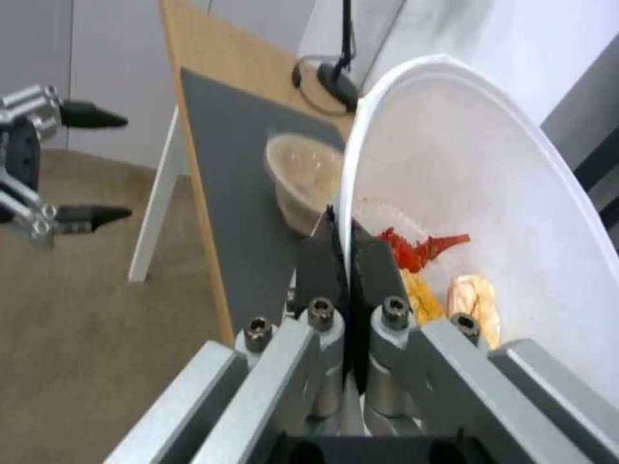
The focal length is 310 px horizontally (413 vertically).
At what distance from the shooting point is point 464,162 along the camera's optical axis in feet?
0.731

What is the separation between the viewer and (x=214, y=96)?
62.7cm

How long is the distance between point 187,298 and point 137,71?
706 mm

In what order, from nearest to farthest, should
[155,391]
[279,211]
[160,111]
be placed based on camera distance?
[279,211], [155,391], [160,111]

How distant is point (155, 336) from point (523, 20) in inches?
50.33

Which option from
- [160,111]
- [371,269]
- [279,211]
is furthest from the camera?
[160,111]

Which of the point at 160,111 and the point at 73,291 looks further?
the point at 160,111

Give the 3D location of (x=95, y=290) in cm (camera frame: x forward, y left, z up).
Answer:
(106.2, 73.3, -15.6)

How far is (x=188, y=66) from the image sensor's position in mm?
635

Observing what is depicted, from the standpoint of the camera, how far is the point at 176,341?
43.83 inches

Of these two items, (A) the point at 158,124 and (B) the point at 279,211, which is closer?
(B) the point at 279,211

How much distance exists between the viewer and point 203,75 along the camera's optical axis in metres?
0.645

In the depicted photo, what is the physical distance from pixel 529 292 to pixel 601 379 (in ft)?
0.172

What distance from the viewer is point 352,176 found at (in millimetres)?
129

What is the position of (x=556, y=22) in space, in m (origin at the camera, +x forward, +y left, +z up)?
(0.677, -0.537, 0.339)

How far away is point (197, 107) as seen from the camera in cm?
58.5

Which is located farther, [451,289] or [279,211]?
[279,211]

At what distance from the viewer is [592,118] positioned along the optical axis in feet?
2.413

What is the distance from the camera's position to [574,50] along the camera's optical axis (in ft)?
2.128

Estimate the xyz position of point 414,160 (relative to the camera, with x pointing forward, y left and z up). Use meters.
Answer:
(0.216, -0.072, 0.036)

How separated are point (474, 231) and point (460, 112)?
70 mm

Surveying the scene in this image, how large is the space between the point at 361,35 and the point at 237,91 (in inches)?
24.33

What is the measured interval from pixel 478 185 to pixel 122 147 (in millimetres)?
1552
